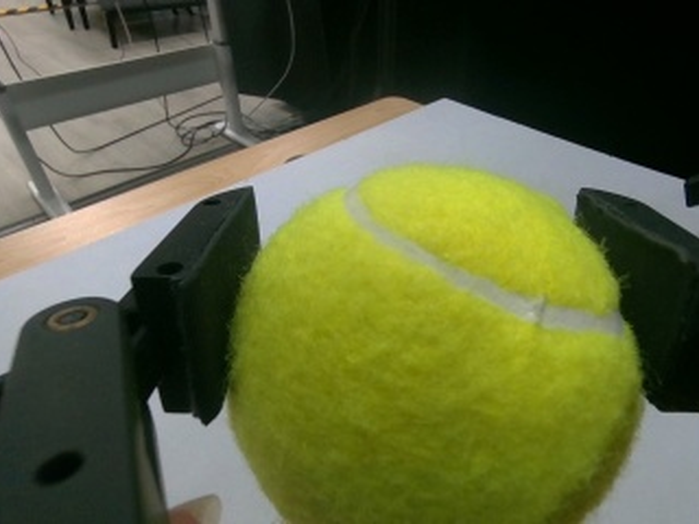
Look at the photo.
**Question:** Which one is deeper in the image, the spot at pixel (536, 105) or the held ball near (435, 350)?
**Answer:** spot at pixel (536, 105)

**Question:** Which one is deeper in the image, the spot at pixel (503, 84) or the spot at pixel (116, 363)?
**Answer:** spot at pixel (503, 84)

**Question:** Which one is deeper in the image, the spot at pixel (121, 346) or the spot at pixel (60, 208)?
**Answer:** spot at pixel (60, 208)

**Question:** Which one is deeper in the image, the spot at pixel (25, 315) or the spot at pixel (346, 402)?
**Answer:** spot at pixel (25, 315)

